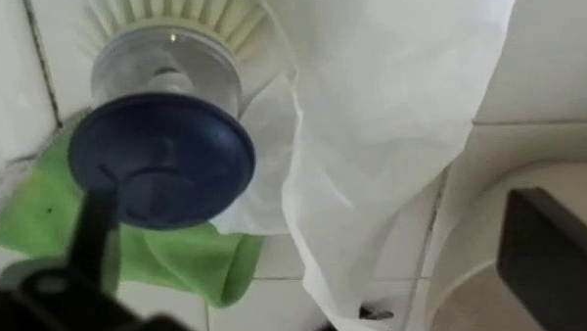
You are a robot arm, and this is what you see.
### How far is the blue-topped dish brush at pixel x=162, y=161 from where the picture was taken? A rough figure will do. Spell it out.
Two hundred twelve millimetres

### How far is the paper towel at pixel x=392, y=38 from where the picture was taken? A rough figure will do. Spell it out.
Two hundred seventy-seven millimetres

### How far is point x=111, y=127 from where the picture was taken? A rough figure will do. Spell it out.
Two hundred six millimetres

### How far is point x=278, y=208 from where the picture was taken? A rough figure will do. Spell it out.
Three hundred thirty-seven millimetres

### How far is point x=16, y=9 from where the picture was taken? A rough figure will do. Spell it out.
Two hundred fifty-two millimetres

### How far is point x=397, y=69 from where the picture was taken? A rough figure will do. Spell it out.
Two hundred eighty-eight millimetres

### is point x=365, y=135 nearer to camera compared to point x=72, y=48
No

